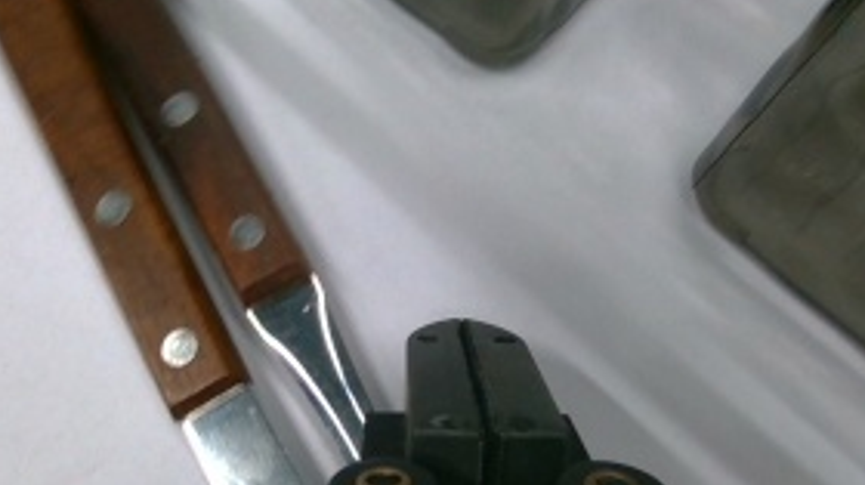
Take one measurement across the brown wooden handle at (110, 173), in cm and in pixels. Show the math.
Actual size ≈ 1.2 cm
Opposite edges: (70, 193), (137, 161)
Apparent size = √((137 − 70)² + (193 − 161)²) = 74 px
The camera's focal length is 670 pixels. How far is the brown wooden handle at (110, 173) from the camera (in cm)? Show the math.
Depth = focal length × actual size ÷ apparent size = 670 × 1.2 ÷ 74 = 10.9 cm
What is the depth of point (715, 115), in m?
0.122
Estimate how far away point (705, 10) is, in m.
0.128
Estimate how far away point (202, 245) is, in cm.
11.5
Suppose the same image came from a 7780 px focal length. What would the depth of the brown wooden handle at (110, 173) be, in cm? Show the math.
Depth = focal length × actual size ÷ apparent size = 7780 × 1.2 ÷ 74 = 126.2 cm
